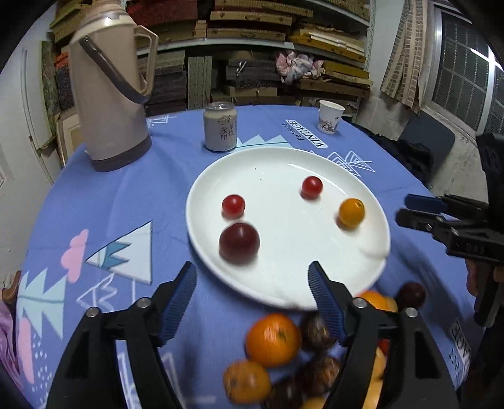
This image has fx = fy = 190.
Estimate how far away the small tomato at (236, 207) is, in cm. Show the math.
True span: about 2.7 cm
Edges: (221, 207), (245, 207)
Span in the image = 245 - 221 = 24 px
Depth = focal length * true span / span in the image = 190 * 2.7 / 24 = 21.4 cm
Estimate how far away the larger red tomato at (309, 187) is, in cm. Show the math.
True span: about 3.0 cm
Edges: (301, 186), (322, 190)
Span in the image = sqrt((322 - 301)^2 + (190 - 186)^2) = 21 px
Depth = focal length * true span / span in the image = 190 * 3.0 / 21 = 27.1 cm
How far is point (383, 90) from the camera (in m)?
1.078
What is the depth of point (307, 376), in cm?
11.0
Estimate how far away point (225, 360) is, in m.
0.134
